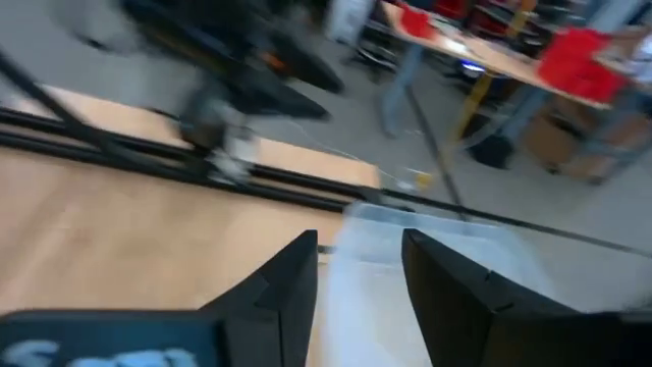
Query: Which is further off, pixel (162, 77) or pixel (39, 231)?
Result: Pixel (162, 77)
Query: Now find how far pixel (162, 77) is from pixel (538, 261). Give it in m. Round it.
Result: 2.8 metres
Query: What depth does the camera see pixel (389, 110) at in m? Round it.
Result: 2.8 metres
